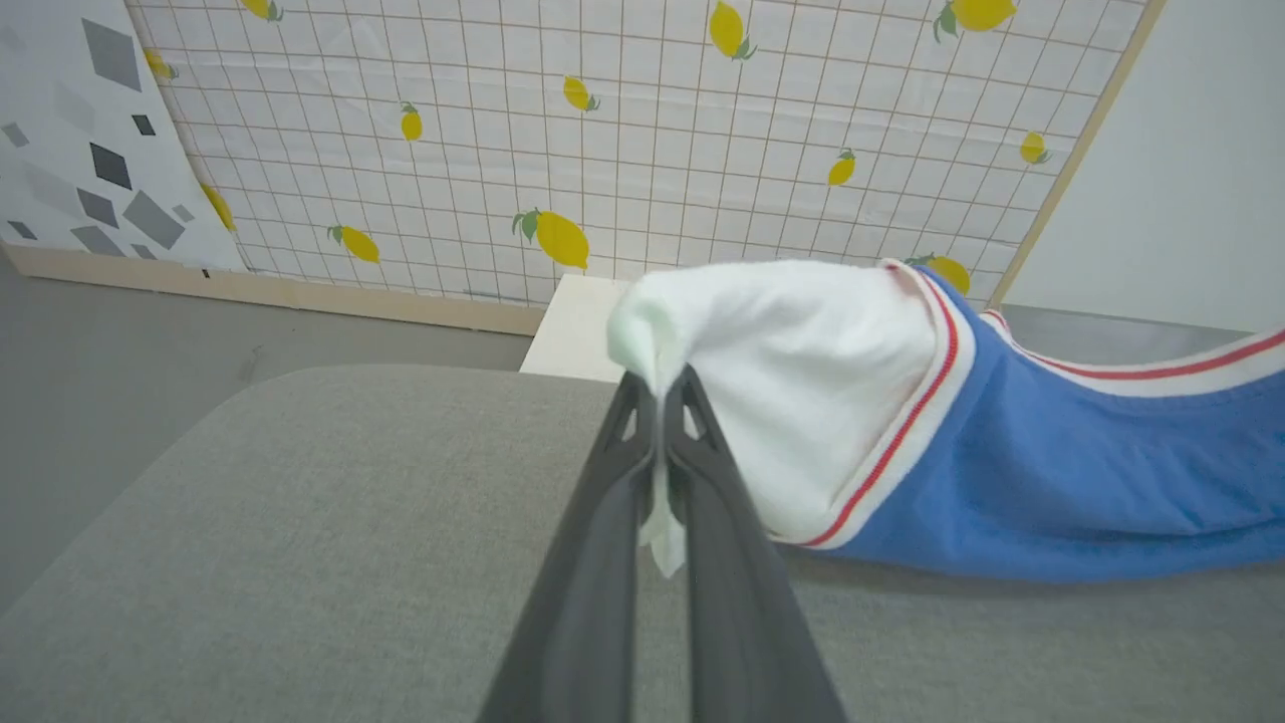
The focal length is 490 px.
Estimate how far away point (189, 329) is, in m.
0.84
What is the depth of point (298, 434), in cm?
25.6
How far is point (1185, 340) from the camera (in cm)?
95.9
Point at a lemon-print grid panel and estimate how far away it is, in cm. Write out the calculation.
Location: (602, 151)
Edge pixels: (190, 153), (1070, 153)
Apparent size = 1070 − 190 = 880 px
Real size ≈ 124.3 cm
Depth = focal length × real size / apparent size = 490 × 124.3 / 880 = 69.2 cm
